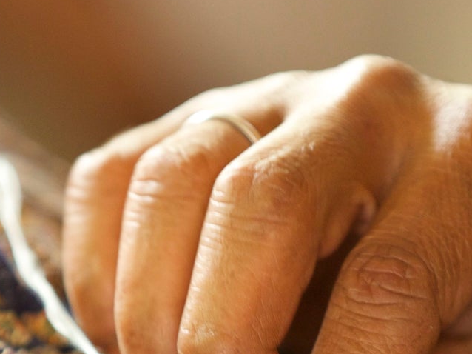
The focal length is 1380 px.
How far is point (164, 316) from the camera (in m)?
0.246
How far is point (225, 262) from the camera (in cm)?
23.8
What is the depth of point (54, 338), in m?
0.259
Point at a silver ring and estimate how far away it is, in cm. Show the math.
Pixel: (226, 120)
Edge pixels: (188, 116), (259, 132)
Span in the image = √((259 − 188)² + (132 − 116)²) = 73 px
True span ≈ 1.4 cm
Depth = focal length × true span ÷ span in the image = 1380 × 1.4 ÷ 73 = 26.5 cm
